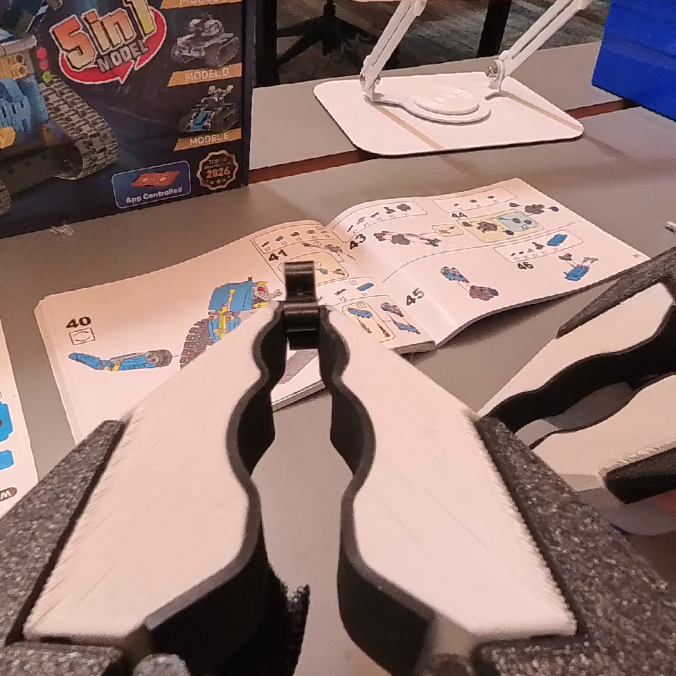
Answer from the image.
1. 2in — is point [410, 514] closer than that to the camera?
No.
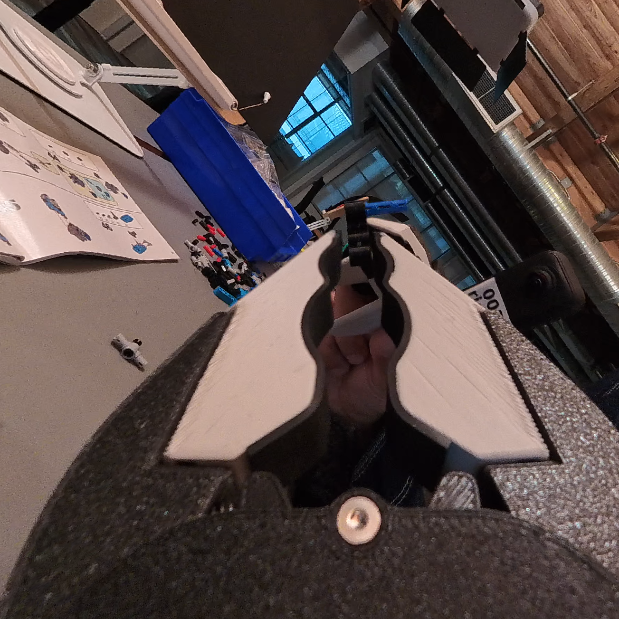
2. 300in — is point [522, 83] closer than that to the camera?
Yes.
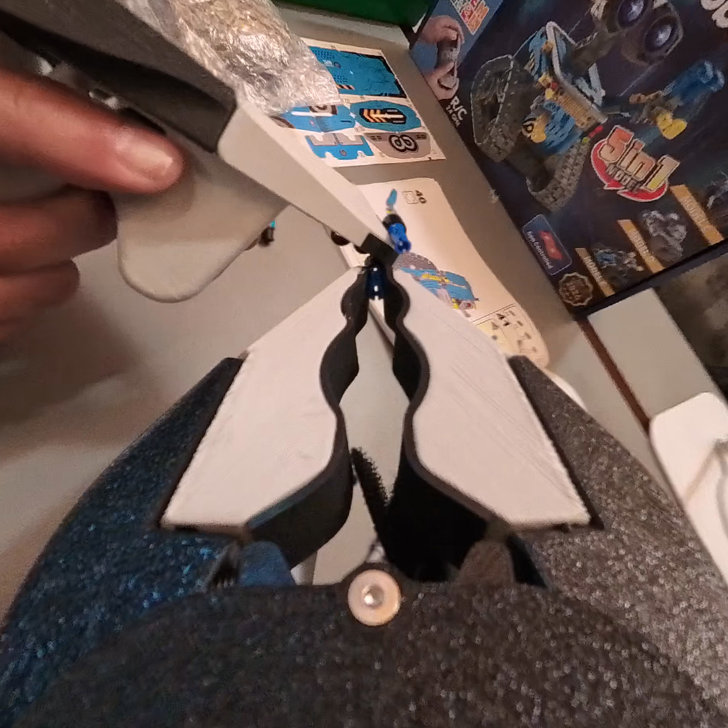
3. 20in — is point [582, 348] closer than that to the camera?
Yes.
